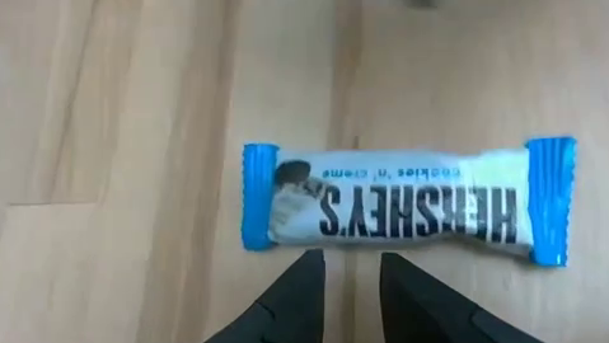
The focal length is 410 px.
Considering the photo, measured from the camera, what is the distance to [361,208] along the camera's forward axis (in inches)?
4.37

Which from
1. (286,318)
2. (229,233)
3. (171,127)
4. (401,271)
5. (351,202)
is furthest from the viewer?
(171,127)

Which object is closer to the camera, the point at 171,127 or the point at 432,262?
the point at 432,262

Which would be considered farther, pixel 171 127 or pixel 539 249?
pixel 171 127

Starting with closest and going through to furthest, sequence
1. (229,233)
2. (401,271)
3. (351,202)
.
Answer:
(401,271), (351,202), (229,233)

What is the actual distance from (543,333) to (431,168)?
0.051 meters

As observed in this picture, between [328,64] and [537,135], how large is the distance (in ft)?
0.228

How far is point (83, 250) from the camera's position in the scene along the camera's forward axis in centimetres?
14.7

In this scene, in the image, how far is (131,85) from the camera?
0.544 feet

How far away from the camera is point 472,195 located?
0.342ft

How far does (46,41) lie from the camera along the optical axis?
0.620ft

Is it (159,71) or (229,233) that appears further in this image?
(159,71)

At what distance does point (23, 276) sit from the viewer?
151 millimetres

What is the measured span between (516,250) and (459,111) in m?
0.045

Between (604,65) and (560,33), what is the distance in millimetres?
16

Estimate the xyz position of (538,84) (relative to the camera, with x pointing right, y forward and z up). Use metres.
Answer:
(0.069, 0.120, 0.026)

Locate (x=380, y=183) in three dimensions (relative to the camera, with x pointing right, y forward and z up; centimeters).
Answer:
(2.1, 11.1, -0.3)

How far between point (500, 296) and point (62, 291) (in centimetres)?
14.3

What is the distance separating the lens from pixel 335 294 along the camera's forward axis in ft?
0.385

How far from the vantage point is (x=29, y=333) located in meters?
0.143

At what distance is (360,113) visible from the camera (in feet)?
0.439

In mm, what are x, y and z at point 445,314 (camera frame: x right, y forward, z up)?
(24, 69, -25)

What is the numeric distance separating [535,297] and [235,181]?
0.313 ft
